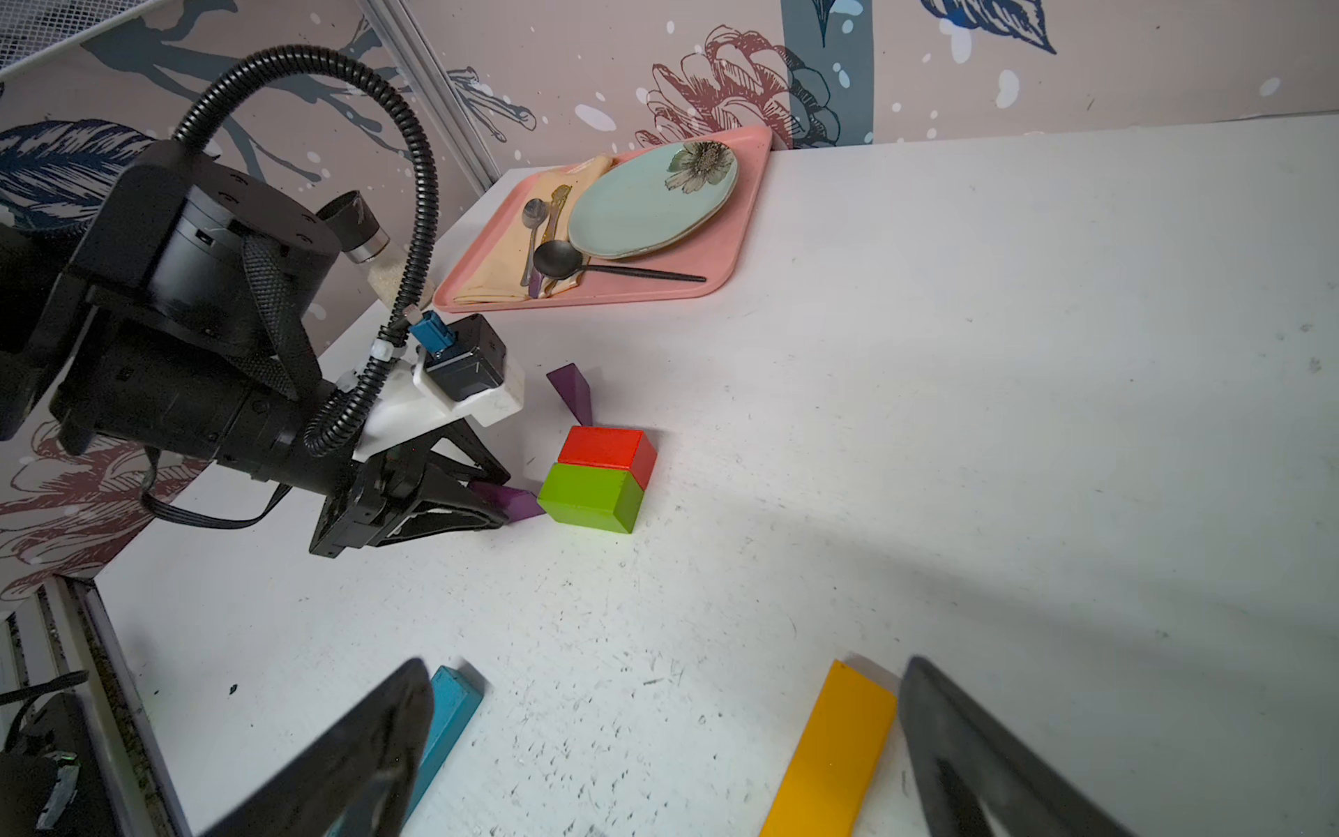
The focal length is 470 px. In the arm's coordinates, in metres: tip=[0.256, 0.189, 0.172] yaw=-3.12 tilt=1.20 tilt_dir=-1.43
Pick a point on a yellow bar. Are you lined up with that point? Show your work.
Yellow bar: at (820, 797)
Going straight down, the gripper lands at: (774, 776)
Gap right in the picture ≈ 0.020 m
Gap up in the picture ≈ -0.008 m
Picture right, in the arm's axes = (cos(yaw), sin(yaw)) = (cos(-3.12), sin(-3.12)) = (-1.000, -0.022)
Picture up, in the arm's axes = (-sin(yaw), cos(yaw)) = (0.022, -1.000)
Move = gap right × picture right + gap up × picture up = 0.020 × (-1.000, -0.022) + (-0.008) × (0.022, -1.000) = (-0.020, 0.008) m
Goal = tip + move = (0.256, 0.189) + (-0.020, 0.008) = (0.236, 0.197) m
Distance to move = √((-0.020)² + 0.008²) = 0.022 m
Lined up (within 0.02 m)? 0.022 ≥ 0.02, so no
